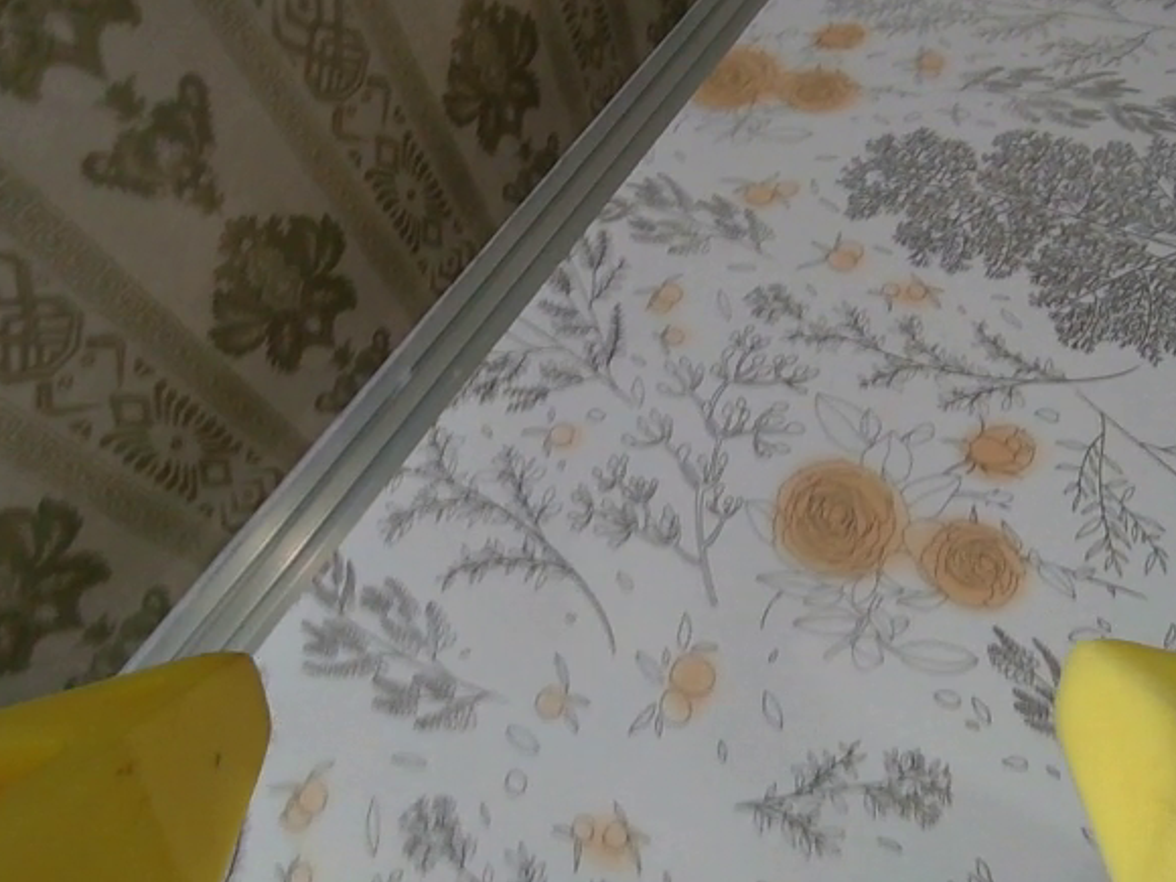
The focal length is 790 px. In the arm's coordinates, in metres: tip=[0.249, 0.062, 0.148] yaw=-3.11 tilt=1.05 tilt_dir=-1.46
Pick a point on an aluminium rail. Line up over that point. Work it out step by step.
Aluminium rail: at (495, 284)
Where the gripper would land: (733, 817)
Error right in the picture ≈ -0.083 m
Error up in the picture ≈ 0.196 m
Picture right, in the arm's axes = (cos(yaw), sin(yaw)) = (cos(-3.11), sin(-3.11)) = (-1.000, -0.032)
Picture up, in the arm's axes = (-sin(yaw), cos(yaw)) = (0.032, -1.000)
Move = error right × picture right + error up × picture up = -0.083 × (-1.000, -0.032) + 0.196 × (0.032, -1.000) = (0.089, -0.193) m
Target = tip + move = (0.249, 0.062) + (0.089, -0.193) = (0.338, -0.131) m
Length of the move = √(0.089² + (-0.193)²) = 0.213 m
Already lined up (within 0.02 m)? 0.213 ≥ 0.02, so no
